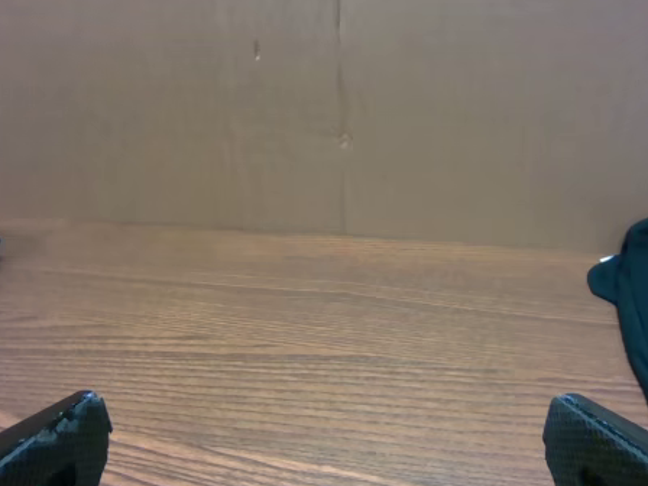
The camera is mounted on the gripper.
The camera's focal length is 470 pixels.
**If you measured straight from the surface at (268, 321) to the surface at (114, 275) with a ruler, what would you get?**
22.0 centimeters

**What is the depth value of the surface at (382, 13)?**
51.8 centimeters

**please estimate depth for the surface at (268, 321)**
46.5 centimeters

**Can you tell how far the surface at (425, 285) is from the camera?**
52.4 centimeters

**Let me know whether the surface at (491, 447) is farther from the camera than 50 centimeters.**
no

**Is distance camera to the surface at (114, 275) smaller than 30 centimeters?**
no

